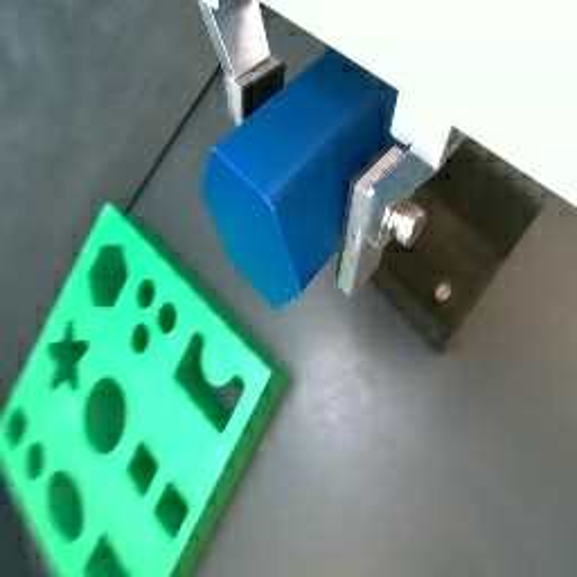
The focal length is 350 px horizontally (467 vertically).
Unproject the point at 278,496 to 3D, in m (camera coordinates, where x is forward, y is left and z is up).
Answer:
(0.312, 0.003, -0.137)

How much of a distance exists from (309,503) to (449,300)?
173mm

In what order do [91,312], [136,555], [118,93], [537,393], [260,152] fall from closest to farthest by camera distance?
[260,152] → [537,393] → [136,555] → [91,312] → [118,93]

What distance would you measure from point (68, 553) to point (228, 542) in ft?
0.475

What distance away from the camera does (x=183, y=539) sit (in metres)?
0.283

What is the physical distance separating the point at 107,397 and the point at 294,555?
0.217 metres

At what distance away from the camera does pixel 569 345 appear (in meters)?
0.259

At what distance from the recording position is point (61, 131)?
37.4 centimetres

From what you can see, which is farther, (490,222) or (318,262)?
(490,222)

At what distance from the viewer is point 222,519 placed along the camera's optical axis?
326 millimetres

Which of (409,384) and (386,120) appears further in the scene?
(409,384)

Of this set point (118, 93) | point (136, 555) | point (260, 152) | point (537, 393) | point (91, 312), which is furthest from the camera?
point (118, 93)

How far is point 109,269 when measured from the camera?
0.380 m

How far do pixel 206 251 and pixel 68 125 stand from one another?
17.9 centimetres

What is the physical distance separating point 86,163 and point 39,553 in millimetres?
328

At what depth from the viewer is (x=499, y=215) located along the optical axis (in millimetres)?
267

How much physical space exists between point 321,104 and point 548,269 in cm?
24.7

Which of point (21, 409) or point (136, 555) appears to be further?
point (21, 409)

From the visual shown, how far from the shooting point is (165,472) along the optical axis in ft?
0.975

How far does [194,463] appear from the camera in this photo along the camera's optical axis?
0.951 feet

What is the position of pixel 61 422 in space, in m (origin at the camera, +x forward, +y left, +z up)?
(0.343, 0.216, -0.097)

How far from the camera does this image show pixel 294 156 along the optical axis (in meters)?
0.110

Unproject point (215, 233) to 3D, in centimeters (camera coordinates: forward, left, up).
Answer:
(37.6, 7.1, 4.6)
